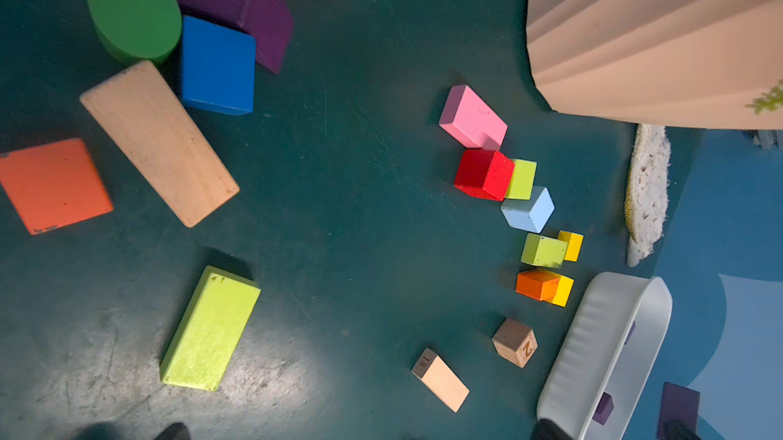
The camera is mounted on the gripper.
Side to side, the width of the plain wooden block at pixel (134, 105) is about 28mm.
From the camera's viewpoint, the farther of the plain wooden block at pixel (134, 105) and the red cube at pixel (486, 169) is the red cube.
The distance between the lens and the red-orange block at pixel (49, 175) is 135mm.
